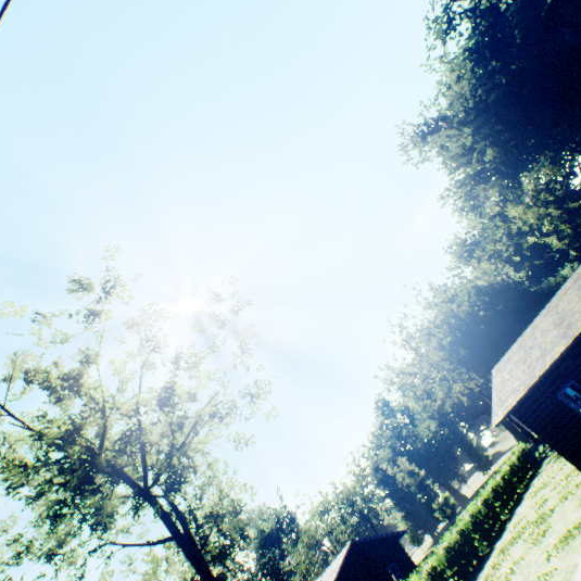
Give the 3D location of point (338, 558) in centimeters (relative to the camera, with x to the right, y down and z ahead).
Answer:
(418, 2251, 3028)

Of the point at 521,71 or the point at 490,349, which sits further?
the point at 490,349

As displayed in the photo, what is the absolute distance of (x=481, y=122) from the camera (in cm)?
3393

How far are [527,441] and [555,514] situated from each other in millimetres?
69190

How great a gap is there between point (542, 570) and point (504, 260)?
151 feet

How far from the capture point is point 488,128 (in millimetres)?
36708

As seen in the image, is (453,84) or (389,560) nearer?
(389,560)

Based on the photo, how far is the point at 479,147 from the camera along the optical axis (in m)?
34.3

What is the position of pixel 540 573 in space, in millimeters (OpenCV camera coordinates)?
(10057, 11283, 13921)

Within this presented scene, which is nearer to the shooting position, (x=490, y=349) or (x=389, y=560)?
(x=389, y=560)

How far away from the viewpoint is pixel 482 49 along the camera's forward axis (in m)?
32.2

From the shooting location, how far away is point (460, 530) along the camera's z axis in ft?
87.7

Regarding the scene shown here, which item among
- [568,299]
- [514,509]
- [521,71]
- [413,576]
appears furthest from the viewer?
[521,71]

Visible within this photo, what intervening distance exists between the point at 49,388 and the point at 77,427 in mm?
2281

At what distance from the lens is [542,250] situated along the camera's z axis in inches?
1922

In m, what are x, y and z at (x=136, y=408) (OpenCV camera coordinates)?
(-7.91, 6.04, 18.80)

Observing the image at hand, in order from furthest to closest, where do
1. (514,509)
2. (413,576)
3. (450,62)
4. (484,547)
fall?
1. (450,62)
2. (514,509)
3. (484,547)
4. (413,576)

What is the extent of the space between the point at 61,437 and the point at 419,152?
44682mm

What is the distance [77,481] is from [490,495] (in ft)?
114

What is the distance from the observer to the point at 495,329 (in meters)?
40.6

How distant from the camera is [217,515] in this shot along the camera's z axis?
63.3ft

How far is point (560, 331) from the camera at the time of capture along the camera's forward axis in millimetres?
15478

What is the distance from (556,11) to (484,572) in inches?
1617
